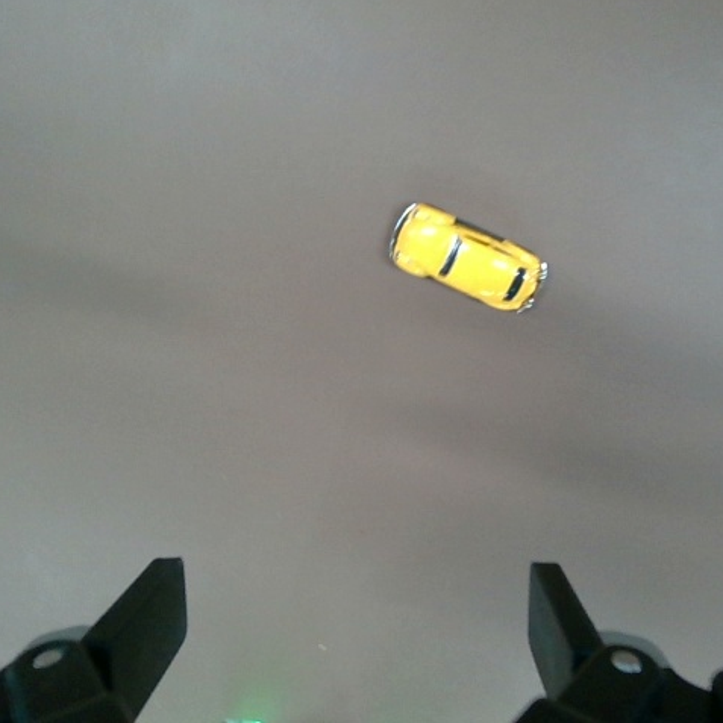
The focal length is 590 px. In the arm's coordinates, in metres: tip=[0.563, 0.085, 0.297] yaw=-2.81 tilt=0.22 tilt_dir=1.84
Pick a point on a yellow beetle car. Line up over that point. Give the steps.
Yellow beetle car: at (438, 246)
Going straight down, the gripper lands at: (387, 308)
Offset right in the picture: about 0.036 m
Offset up in the picture: about 0.051 m
Picture right, in the arm's axes = (cos(yaw), sin(yaw)) = (cos(-2.81), sin(-2.81)) = (-0.946, -0.326)
Picture up, in the arm's axes = (-sin(yaw), cos(yaw)) = (0.326, -0.946)
Move = offset right * picture right + offset up * picture up = 0.036 * (-0.946, -0.326) + 0.051 * (0.326, -0.946) = (-0.017, -0.060) m
Goal = tip + move = (0.563, 0.085) + (-0.017, -0.060) = (0.546, 0.025) m
Length of the move = sqrt((-0.017)^2 + (-0.060)^2) = 0.062 m
Lined up before moving (within 0.02 m)? 0.062 >= 0.02, so no
